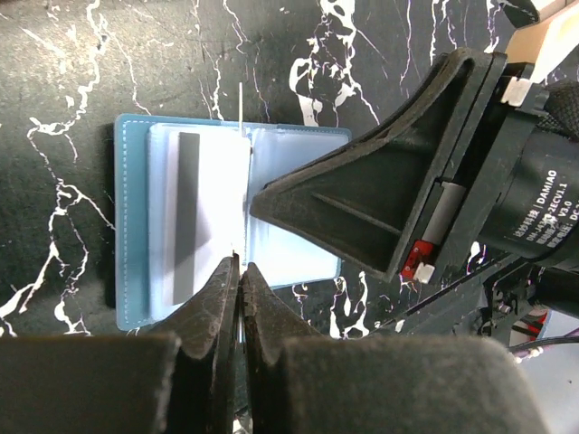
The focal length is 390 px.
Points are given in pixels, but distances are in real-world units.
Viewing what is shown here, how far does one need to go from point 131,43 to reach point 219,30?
0.05 meters

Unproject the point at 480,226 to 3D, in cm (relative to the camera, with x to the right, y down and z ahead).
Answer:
(7.6, 0.4, 16.6)

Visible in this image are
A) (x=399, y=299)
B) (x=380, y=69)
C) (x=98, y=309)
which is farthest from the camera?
(x=399, y=299)

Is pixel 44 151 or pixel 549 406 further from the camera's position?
pixel 549 406

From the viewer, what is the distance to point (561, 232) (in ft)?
0.56

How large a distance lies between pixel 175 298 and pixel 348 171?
0.11 meters

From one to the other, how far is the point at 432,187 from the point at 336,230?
5.0 centimetres

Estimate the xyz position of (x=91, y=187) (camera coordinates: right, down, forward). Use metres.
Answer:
(-0.096, -0.014, 0.180)

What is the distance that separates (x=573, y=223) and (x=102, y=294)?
0.21 metres

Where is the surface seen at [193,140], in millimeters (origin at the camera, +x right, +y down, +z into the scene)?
(-48, -38, 191)

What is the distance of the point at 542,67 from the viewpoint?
0.541 feet

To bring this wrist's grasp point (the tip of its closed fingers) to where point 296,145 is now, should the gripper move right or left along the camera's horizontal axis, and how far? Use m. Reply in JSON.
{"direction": "right", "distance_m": 0.023}

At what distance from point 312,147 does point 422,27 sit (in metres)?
0.14

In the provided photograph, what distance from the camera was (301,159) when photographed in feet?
0.78

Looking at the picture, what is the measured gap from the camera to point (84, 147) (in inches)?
6.90

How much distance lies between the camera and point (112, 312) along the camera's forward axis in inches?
7.78

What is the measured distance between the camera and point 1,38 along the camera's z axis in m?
0.15

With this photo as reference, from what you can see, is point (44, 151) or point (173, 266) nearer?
point (44, 151)

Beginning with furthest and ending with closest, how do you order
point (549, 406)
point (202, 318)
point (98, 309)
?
point (549, 406), point (98, 309), point (202, 318)

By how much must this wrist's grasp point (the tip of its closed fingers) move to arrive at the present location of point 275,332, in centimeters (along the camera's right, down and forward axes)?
(1.6, 0.5, -6.8)

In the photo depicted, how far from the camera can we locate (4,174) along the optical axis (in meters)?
0.16

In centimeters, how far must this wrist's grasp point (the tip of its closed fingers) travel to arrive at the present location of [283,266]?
10.1

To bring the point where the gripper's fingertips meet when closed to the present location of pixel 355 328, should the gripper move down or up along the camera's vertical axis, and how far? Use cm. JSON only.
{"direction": "down", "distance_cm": 6.9}

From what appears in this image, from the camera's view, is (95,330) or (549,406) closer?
(95,330)

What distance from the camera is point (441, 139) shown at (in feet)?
0.53

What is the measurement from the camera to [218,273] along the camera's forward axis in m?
0.12

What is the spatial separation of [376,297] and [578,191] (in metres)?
0.18
